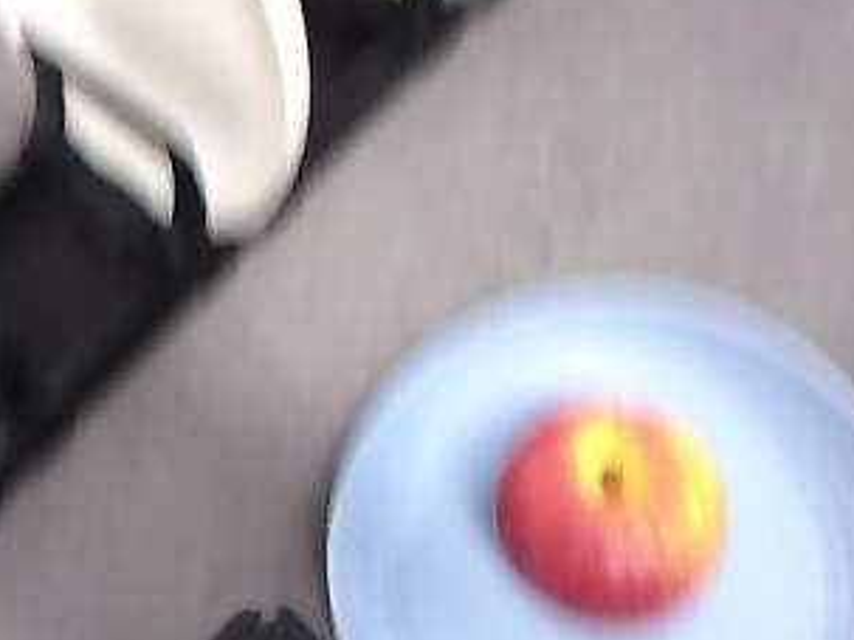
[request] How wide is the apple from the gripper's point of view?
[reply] 3.1 inches
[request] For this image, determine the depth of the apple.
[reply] 18.0 inches
